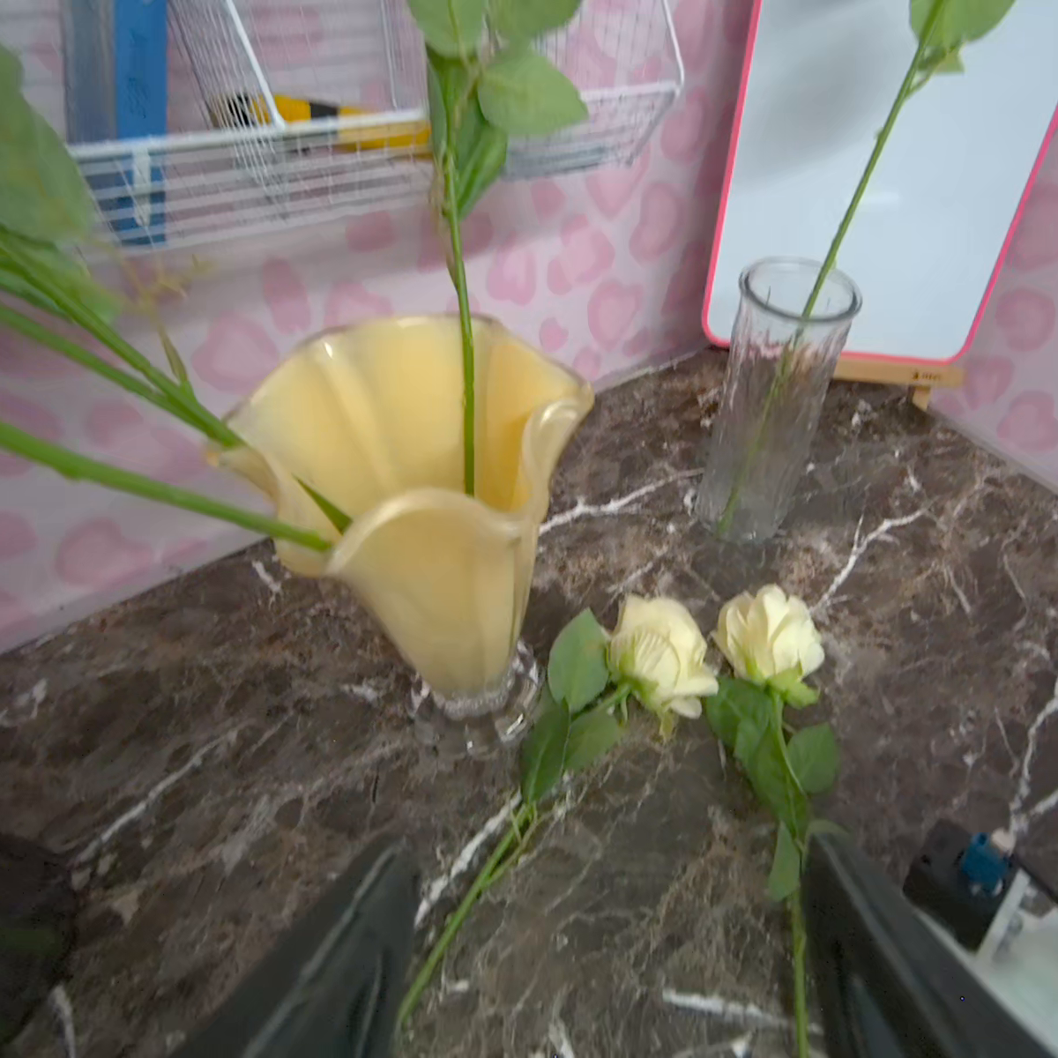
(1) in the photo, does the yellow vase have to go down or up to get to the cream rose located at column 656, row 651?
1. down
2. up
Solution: 1
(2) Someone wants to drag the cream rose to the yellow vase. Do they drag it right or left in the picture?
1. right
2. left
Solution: 2
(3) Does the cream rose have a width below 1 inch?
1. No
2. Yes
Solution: 1
